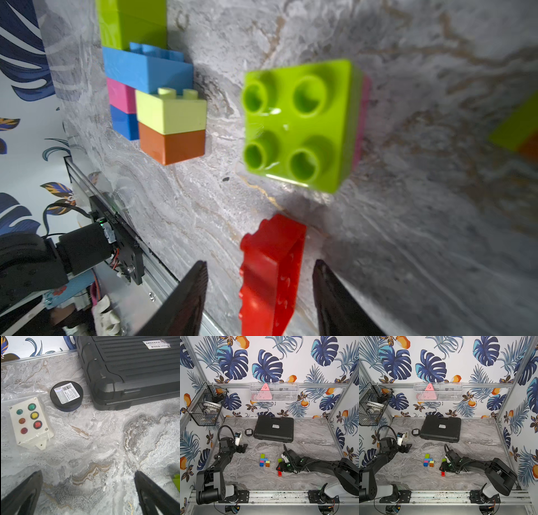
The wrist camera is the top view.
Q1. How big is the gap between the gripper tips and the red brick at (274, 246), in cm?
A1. about 1.8 cm

